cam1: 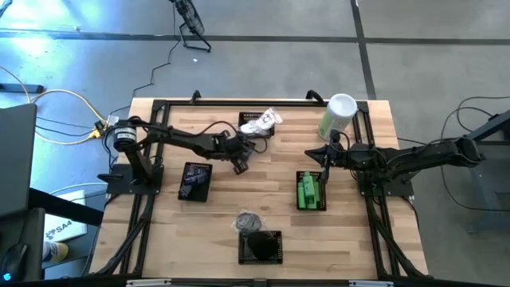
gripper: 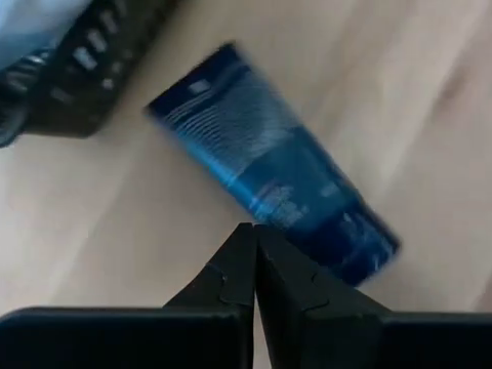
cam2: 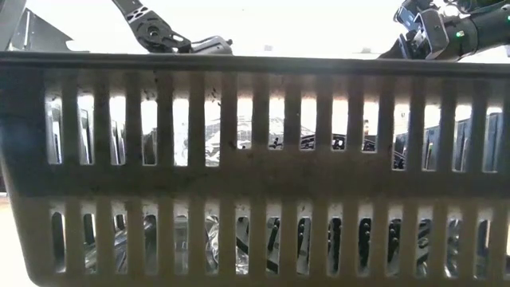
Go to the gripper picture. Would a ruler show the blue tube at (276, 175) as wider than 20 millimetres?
yes
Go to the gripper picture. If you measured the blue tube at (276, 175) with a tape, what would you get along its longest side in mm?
97 millimetres.
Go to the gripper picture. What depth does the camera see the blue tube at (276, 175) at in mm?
Roughly 113 millimetres from the viewpoint.
